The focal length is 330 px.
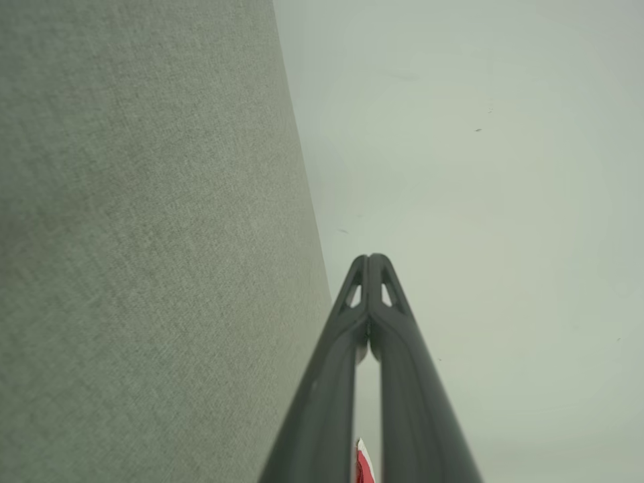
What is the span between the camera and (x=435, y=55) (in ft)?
1.435

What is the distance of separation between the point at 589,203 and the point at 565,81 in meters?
0.190

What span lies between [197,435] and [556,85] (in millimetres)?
568

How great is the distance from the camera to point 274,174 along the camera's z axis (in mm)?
348

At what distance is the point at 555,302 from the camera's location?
21.14 inches

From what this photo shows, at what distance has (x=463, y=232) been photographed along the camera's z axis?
1.720 ft

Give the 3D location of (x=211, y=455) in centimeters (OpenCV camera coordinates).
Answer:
(-7.3, 14.2, 21.5)

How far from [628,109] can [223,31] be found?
1.716ft

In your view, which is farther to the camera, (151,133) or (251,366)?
(251,366)

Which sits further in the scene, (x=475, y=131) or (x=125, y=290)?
(x=475, y=131)

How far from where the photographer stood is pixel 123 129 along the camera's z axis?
6.60 inches

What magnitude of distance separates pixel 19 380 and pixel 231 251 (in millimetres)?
141

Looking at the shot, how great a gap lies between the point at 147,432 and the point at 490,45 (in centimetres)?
54.2

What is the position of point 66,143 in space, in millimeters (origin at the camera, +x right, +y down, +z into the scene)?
(-102, -39, 142)

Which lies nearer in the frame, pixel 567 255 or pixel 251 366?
pixel 251 366

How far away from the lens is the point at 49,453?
0.128 meters

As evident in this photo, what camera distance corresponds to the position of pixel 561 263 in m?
0.507

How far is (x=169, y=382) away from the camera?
0.185 metres

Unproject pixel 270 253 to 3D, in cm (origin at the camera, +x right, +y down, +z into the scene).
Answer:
(-4.8, 1.2, 31.6)

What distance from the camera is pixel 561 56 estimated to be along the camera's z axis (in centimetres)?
40.1

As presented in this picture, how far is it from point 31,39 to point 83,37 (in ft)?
0.081

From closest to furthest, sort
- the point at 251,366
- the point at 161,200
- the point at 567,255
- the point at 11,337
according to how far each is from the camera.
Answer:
the point at 11,337, the point at 161,200, the point at 251,366, the point at 567,255

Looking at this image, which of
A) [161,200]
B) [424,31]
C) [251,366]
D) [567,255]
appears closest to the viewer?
[161,200]
